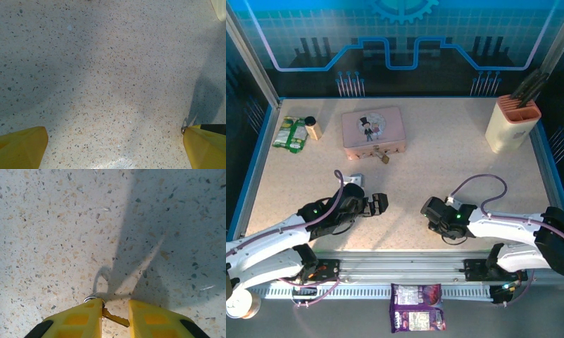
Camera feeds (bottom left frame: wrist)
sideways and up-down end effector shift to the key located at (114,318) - 0.0 centimeters left / 1.1 centimeters down
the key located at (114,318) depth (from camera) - 9.6 centimeters
